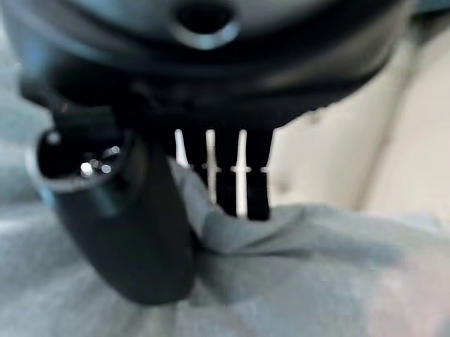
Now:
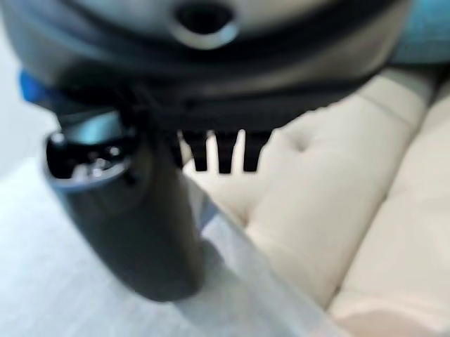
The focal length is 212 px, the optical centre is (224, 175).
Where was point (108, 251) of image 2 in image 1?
on the gripper
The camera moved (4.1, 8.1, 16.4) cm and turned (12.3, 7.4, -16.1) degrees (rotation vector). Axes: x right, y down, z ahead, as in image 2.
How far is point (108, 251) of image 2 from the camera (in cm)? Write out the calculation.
Match in image 1: it moves with the camera, so can't triangulate
Depth ≈ 7.2 cm
